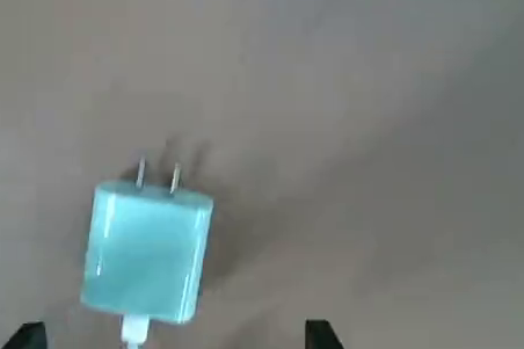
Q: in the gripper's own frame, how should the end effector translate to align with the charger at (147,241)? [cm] 1.1 to the left and 2.9 up
